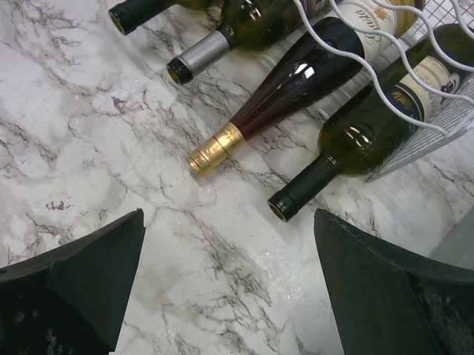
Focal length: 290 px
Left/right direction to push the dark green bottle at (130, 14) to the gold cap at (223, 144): right.
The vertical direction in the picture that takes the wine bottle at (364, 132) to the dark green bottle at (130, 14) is up.
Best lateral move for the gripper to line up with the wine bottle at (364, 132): right.
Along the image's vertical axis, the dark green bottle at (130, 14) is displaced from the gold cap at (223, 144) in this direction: up.
